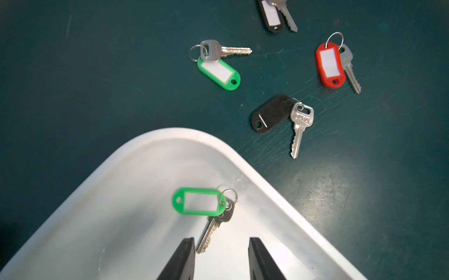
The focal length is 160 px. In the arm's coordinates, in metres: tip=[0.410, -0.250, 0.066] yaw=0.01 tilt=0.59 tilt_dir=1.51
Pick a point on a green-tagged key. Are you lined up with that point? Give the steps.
Green-tagged key: pixel (219, 71)
Spot straight below the gripper: (219, 216)
Offset right in the image ≈ -0.001 m
Offset up in the image ≈ 0.127 m
Image right, in the arm's axes = (cos(yaw), sin(yaw)) = (cos(0.01), sin(0.01)) = (1.000, 0.010)
Image up, in the arm's axes = (-sin(yaw), cos(yaw)) = (-0.010, 1.000)
Move = offset right × image right + offset up × image up = -0.001 × (1.000, 0.010) + 0.127 × (-0.010, 1.000) = (-0.002, 0.127) m
Target = tip + move = (0.410, -0.250) + (-0.002, 0.127) = (0.408, -0.123) m
Distance to move = √((-0.002)² + 0.127²) = 0.127 m
Lined up (within 0.02 m)? 0.127 ≥ 0.02, so no
